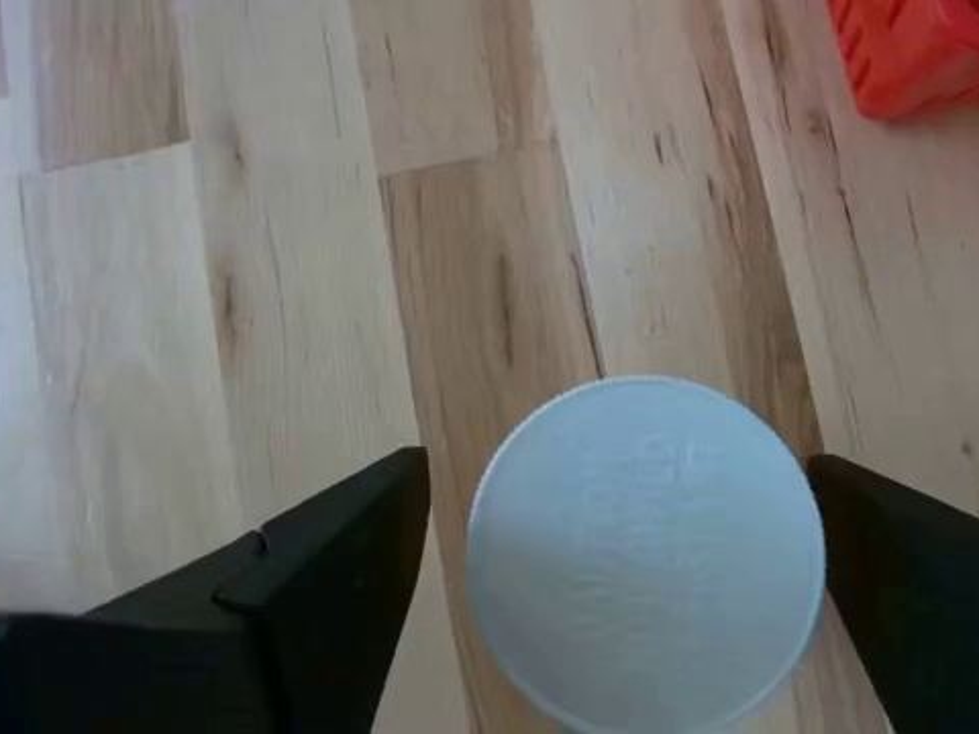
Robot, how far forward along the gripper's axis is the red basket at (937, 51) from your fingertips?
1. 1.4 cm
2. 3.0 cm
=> 2
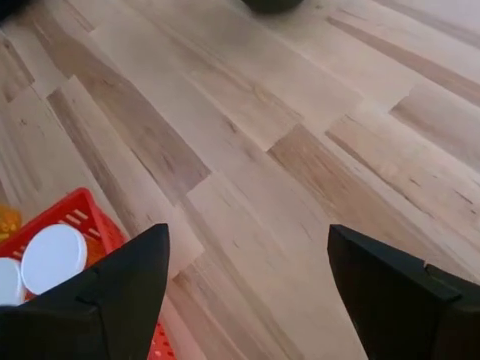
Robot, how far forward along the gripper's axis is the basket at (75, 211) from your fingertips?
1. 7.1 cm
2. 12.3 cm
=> 2
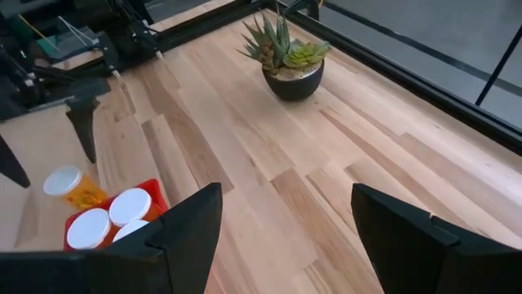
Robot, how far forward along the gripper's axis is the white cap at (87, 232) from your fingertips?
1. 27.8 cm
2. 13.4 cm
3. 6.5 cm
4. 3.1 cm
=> 2
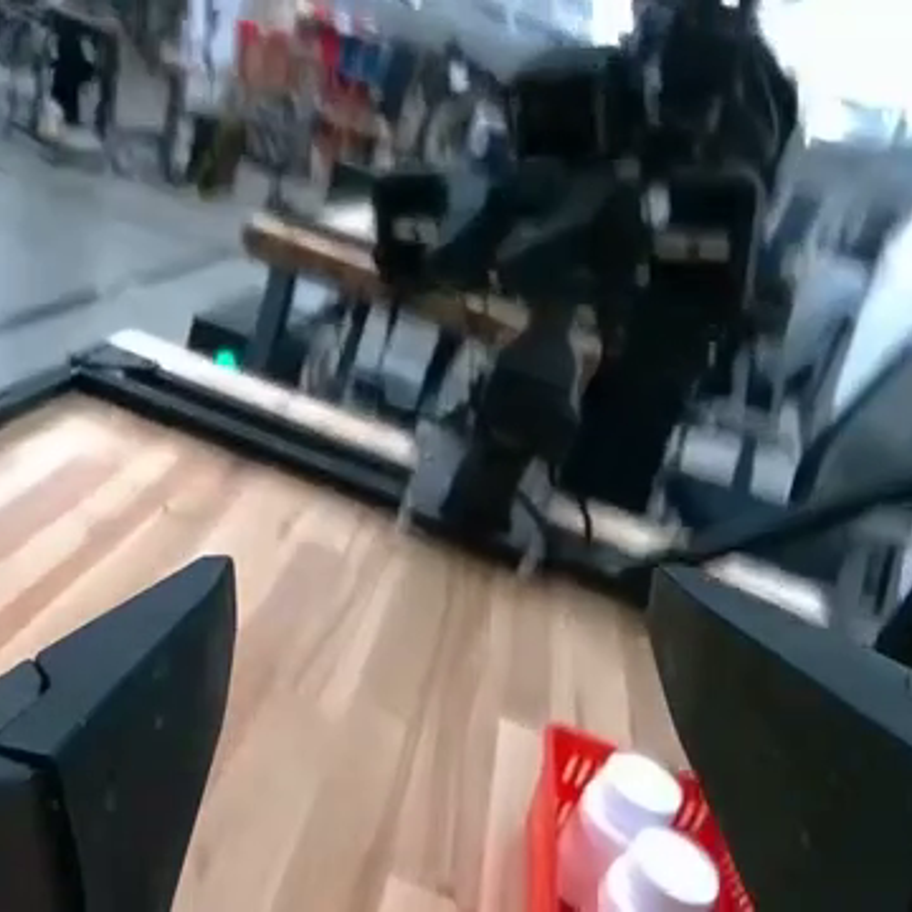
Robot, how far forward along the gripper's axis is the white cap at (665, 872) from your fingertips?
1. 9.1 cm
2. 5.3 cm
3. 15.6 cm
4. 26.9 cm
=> 3
